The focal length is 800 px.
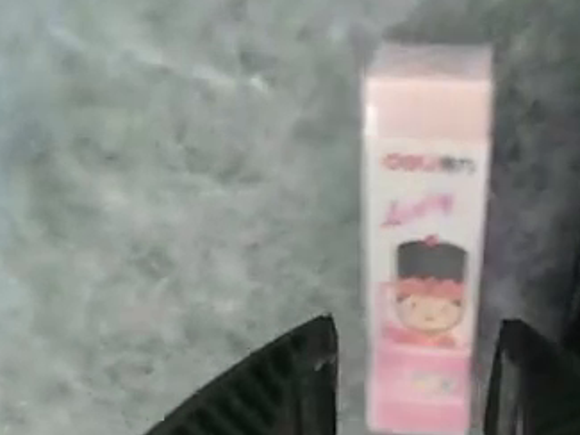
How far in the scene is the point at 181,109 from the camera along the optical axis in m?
0.125

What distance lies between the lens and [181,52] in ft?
0.395

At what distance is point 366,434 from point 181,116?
0.225 feet

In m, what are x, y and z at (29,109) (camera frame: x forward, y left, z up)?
(0.130, 0.039, 0.016)

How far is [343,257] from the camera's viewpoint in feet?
0.435

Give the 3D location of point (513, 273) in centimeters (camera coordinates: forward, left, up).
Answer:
(12.8, -3.6, -0.9)

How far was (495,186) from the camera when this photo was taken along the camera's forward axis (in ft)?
0.396

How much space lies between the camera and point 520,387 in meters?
0.110

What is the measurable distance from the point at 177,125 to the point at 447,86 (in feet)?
0.150

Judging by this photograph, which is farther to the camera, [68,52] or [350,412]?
[350,412]

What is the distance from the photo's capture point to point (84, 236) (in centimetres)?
14.0

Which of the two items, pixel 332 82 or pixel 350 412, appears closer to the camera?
pixel 332 82

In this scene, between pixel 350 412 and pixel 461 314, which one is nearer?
pixel 461 314

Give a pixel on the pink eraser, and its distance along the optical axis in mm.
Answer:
(427, 311), 114 mm

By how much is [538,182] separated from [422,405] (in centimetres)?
3.9

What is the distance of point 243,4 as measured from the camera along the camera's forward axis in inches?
4.52

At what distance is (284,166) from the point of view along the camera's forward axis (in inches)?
4.97

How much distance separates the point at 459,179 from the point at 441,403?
0.038 m
